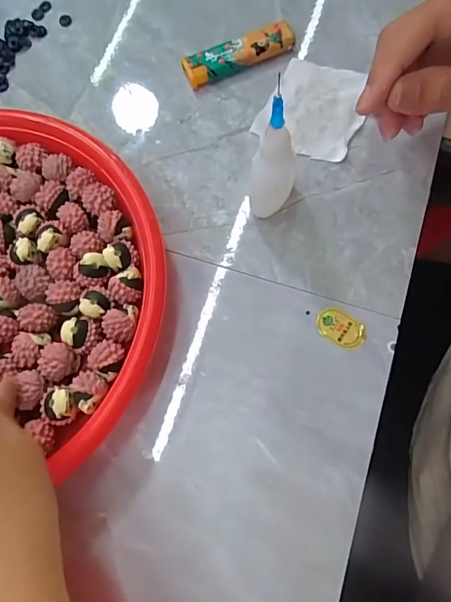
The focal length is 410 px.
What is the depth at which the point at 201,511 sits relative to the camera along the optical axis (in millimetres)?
215

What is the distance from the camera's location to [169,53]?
287mm

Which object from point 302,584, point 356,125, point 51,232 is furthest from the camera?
point 356,125

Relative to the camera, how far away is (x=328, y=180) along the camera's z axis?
0.255 meters

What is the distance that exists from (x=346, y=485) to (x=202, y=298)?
0.124m

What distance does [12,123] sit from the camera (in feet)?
0.824

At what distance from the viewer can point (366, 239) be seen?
24.4 centimetres

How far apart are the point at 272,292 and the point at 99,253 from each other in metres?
0.103

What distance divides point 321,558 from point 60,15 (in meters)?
0.393

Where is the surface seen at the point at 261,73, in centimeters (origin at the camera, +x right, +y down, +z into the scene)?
(2.5, -15.8, 27.7)

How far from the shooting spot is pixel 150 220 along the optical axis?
0.743 ft

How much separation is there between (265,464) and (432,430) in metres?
0.195

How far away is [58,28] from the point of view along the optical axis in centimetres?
29.7

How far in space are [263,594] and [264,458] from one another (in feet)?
0.197

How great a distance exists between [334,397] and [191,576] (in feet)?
0.371

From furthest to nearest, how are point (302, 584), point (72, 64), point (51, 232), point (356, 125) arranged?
point (72, 64) > point (356, 125) > point (51, 232) > point (302, 584)

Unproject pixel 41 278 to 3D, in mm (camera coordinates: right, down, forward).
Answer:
(-106, -13, 234)

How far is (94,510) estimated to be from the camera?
216mm

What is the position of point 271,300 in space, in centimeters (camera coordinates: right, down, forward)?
(2.7, -0.1, 23.9)

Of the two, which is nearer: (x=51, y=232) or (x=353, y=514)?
(x=353, y=514)

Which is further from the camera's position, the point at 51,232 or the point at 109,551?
the point at 51,232

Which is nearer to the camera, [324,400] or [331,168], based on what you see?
[324,400]

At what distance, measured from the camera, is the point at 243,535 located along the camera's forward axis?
21.2 cm
